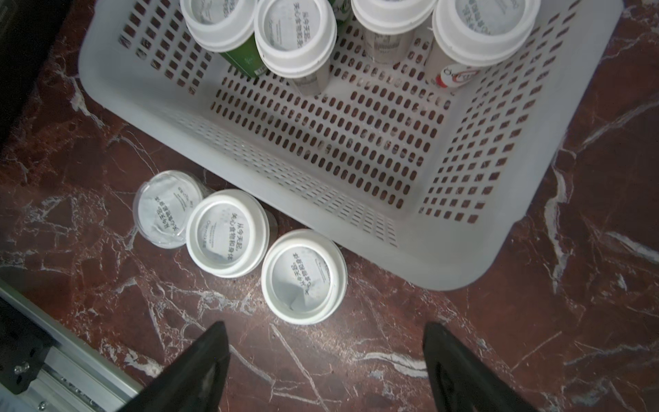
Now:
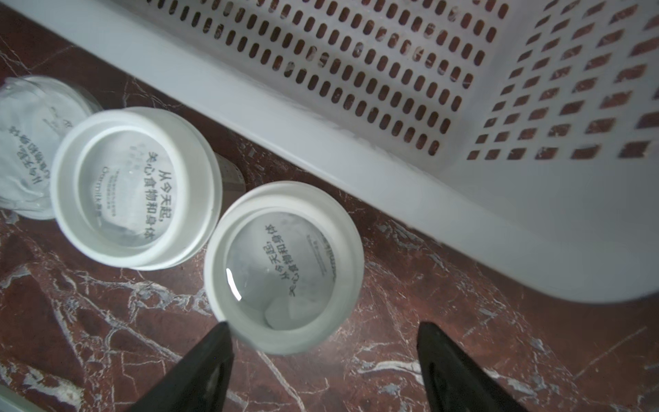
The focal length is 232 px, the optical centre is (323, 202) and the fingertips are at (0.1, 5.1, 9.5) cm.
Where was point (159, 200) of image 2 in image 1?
[235, 238]
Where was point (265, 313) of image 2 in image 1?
[291, 305]
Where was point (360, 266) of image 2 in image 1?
[344, 278]
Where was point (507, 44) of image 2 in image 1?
[443, 139]
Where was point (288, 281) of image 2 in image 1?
[304, 286]
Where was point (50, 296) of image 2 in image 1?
[148, 299]
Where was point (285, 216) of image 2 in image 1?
[303, 248]
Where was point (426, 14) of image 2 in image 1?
[391, 121]
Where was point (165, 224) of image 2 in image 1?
[239, 252]
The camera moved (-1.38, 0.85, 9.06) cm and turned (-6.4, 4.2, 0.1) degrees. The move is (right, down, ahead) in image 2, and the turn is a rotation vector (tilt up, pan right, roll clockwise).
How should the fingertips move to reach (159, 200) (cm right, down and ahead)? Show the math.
In image 1: (235, 238)
Lens distortion: small
With the camera's turn undone = (235, 238) rotated by (6.4, -4.2, -0.1) degrees = (216, 213)
Parallax in x = 216 - 159 = 57 px
Pixels from centre = 216 - 323 = -107 px
Depth = (focal length × move right - pixels from centre × move ahead) / parallax = (232 × (-1.38) - (-107) × 9.06) / 57 = (-320.16 - (-969.42)) / 57 = 649.26 / 57 = 11.4 cm
Right of the camera = (x - centre x) × depth / focal length = (159 - 323) × 11.4 / 232 = -8.1 cm
Down from the camera = (y - centre y) × depth / focal length = (200 - 202) × 11.4 / 232 = -0.1 cm
From the fingertips = (right, down, depth) - fingertips = (-8.1, -0.1, 11.4) - (0.1, 5.1, 9.5) = (-8.2, -5.2, 1.9) cm
Would closing now pinch that exact spot? no
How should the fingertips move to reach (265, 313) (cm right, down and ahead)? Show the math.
In image 1: (291, 305)
Lens distortion: small, but non-square pixels can throw off triangulation
Estimated depth ≈ 10.8 cm
Right of the camera ≈ -2.7 cm
Down from the camera ≈ 4.9 cm
From the fingertips = (right, down, depth) - fingertips = (-2.7, 4.9, 10.8) - (0.1, 5.1, 9.5) = (-2.8, -0.2, 1.3) cm
Would closing now pinch that exact spot? maybe
